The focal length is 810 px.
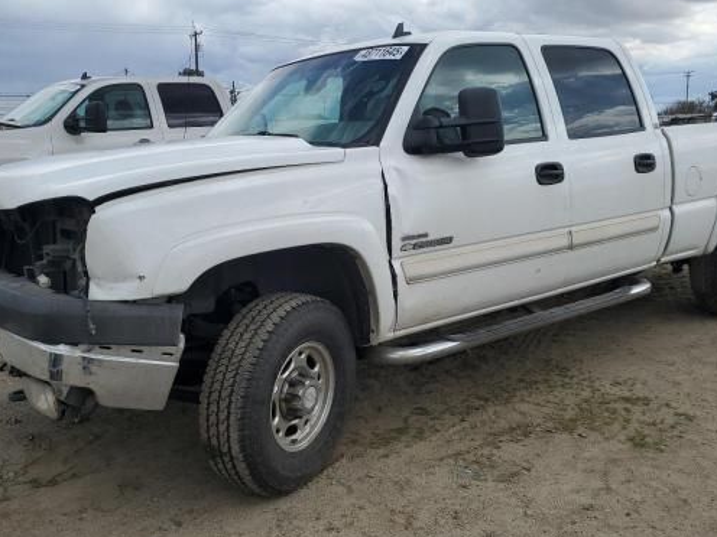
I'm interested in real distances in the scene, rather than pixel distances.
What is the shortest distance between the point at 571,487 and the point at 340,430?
104 centimetres

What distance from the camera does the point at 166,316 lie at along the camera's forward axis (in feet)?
9.95

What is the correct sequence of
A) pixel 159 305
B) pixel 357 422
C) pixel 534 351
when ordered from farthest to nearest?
pixel 534 351
pixel 357 422
pixel 159 305

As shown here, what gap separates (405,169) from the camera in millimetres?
3788

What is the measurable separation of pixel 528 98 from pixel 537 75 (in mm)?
156

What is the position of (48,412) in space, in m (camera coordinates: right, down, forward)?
(-1.25, 0.58, 3.29)

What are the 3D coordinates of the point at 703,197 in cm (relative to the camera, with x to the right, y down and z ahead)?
(235, -49, 554)

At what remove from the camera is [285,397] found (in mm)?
3463

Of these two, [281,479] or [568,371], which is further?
[568,371]

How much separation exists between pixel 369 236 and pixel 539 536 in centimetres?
143

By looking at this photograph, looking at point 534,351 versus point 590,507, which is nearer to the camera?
point 590,507

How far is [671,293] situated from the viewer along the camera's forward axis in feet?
23.0

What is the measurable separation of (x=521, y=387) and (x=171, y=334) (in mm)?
2451

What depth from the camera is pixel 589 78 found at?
4955 mm

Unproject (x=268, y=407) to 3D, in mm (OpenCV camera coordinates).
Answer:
(-359, 555, 3240)

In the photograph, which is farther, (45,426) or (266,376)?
(45,426)

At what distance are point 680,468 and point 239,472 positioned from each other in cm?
197

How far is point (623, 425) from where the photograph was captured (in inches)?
164

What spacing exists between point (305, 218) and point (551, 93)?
77.1 inches

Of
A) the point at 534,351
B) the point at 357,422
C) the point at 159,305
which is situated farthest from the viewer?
the point at 534,351

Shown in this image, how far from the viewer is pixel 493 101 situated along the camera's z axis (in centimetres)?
376

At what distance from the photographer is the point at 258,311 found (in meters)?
3.35

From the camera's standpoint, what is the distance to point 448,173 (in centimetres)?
394
